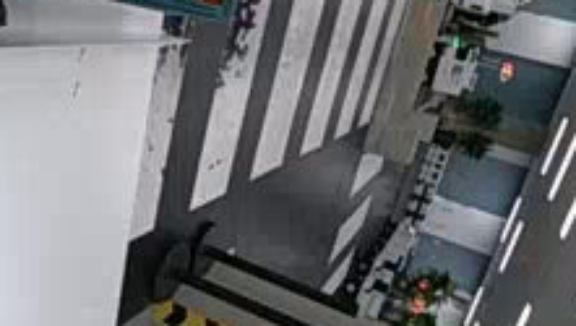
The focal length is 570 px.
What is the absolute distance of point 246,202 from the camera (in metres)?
3.511

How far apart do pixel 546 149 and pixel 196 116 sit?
12.683 meters

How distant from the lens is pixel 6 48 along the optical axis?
15.88 inches

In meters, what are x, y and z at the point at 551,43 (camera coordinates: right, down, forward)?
(6.169, -2.831, 14.410)

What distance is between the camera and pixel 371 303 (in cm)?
963.4

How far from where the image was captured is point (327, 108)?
4592mm

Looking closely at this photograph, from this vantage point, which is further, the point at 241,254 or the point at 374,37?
the point at 374,37

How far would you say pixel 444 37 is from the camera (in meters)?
8.962

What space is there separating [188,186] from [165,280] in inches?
18.72

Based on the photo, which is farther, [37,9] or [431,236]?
[431,236]

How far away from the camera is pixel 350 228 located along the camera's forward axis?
8.119 metres

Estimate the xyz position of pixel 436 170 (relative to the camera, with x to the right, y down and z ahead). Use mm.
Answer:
(3773, 223, 15242)

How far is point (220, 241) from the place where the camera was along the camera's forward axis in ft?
10.863

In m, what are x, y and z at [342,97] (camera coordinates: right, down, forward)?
(0.448, -0.554, 4.980)

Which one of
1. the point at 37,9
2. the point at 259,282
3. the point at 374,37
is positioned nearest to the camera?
the point at 37,9

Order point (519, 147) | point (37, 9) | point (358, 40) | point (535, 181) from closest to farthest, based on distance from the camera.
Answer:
point (37, 9) < point (358, 40) < point (535, 181) < point (519, 147)

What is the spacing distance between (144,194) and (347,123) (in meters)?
3.518

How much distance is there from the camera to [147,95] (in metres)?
0.672

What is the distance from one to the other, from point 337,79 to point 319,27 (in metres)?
0.917

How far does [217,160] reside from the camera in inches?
113.59

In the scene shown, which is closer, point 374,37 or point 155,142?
point 155,142

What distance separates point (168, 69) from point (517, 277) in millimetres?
9477

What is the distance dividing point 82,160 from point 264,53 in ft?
8.209
